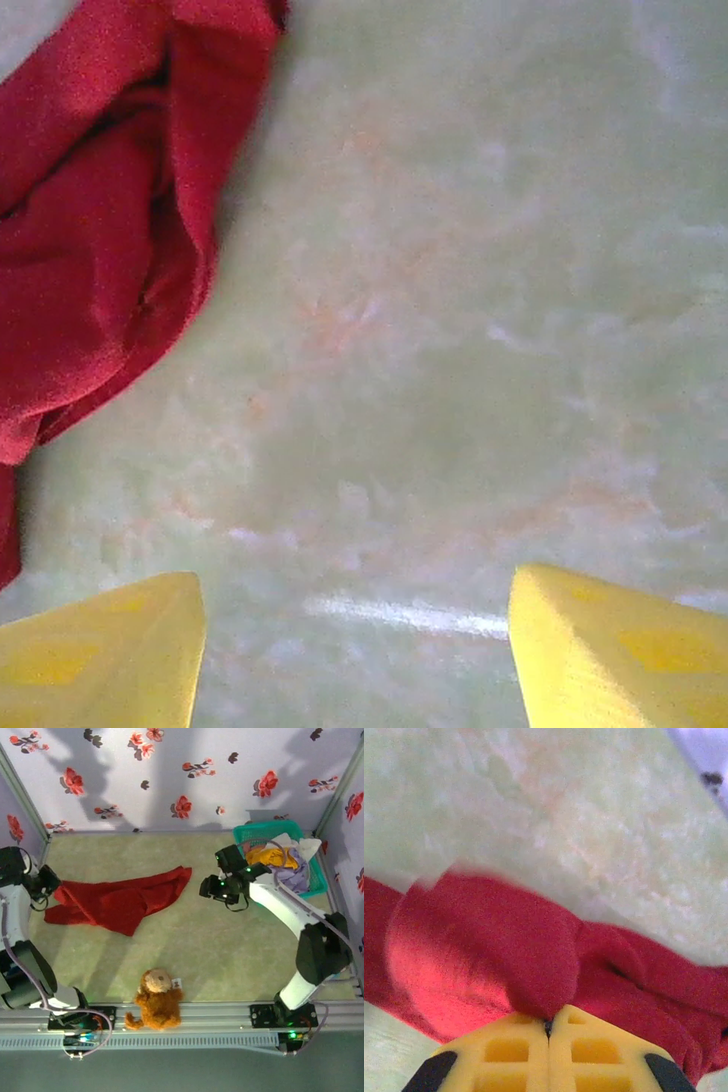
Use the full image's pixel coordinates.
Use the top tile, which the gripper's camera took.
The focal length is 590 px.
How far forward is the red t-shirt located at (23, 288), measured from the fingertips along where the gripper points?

6.6 in.

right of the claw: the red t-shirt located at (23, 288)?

No.

